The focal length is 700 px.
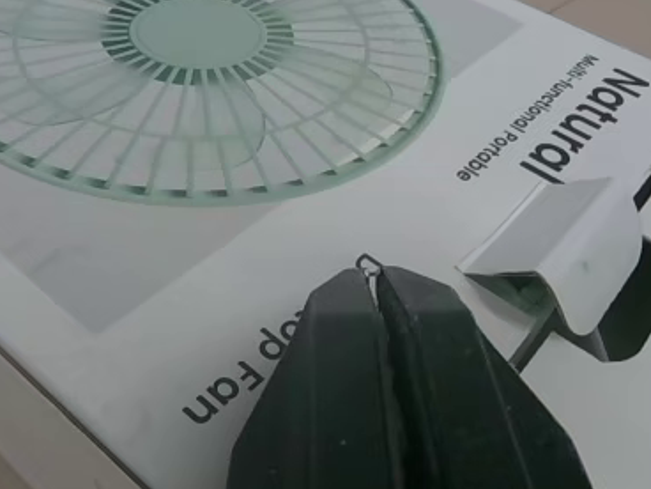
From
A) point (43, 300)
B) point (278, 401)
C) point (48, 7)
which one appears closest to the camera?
point (278, 401)

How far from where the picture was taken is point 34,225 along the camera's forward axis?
0.365ft

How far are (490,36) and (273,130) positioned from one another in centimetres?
6.4

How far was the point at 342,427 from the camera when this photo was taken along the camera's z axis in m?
0.063

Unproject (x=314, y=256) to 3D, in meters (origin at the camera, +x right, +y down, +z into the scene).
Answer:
(-0.002, 0.002, 0.114)

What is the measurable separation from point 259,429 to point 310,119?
0.262ft

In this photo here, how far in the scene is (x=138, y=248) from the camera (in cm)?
11.0

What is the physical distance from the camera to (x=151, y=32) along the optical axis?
149 millimetres

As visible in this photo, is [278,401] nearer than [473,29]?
Yes

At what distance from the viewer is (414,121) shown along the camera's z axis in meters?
0.140

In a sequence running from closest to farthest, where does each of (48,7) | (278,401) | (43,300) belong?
(278,401)
(43,300)
(48,7)

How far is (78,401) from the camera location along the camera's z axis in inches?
3.65

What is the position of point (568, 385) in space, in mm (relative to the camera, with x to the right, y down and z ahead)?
(39, 22, 108)

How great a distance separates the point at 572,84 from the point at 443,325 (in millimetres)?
100

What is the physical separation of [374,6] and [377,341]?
0.374 ft

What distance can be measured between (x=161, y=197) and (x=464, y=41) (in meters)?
0.083

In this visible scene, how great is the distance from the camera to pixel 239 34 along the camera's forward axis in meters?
0.152

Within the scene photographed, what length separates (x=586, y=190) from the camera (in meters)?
0.127

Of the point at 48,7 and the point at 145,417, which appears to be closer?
the point at 145,417

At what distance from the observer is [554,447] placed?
0.063m

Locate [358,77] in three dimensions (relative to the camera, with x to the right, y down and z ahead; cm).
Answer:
(0.7, -3.5, 14.7)

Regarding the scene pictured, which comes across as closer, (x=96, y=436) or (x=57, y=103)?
(x=96, y=436)
